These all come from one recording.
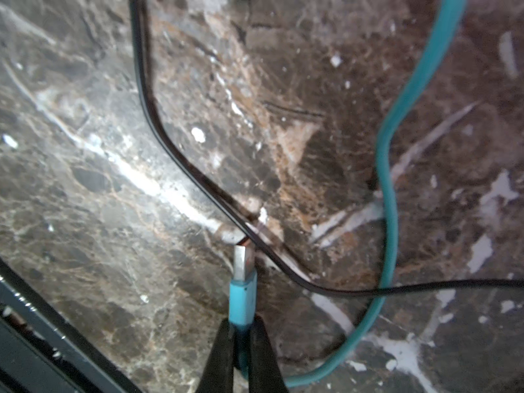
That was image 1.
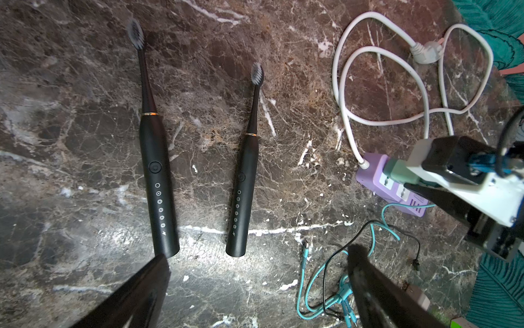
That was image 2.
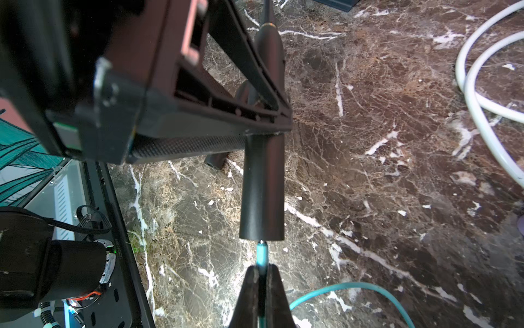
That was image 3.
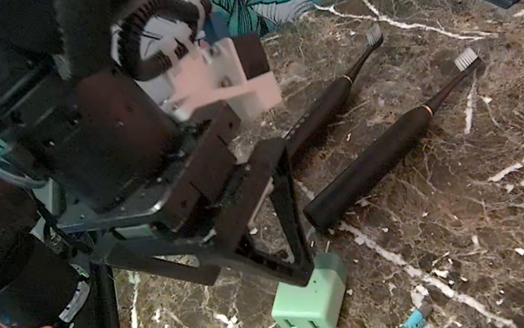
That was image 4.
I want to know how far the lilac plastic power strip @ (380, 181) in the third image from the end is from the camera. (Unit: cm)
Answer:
28.7
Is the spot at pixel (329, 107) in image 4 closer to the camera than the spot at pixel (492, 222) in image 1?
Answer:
No.
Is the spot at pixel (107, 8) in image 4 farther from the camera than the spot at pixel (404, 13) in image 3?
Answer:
No.
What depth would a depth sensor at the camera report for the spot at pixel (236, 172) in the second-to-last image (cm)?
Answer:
24.9
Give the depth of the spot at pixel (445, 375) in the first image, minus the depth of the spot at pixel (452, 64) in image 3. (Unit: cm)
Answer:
-8.9
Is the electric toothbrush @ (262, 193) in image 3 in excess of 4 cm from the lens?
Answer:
Yes.
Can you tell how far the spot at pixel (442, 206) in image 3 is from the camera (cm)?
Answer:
16.1
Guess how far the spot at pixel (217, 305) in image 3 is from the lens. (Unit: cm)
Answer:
19.7
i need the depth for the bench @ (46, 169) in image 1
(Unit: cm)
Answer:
7.7
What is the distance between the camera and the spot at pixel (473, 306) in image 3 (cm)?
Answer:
13.5
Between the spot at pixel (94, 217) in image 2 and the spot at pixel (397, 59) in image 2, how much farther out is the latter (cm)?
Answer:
12.4
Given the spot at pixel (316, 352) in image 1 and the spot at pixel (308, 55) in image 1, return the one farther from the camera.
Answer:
spot at pixel (316, 352) in image 1
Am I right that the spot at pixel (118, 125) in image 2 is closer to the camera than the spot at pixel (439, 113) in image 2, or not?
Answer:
Yes.
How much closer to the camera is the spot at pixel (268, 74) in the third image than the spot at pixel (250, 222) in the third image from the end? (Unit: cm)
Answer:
14.7
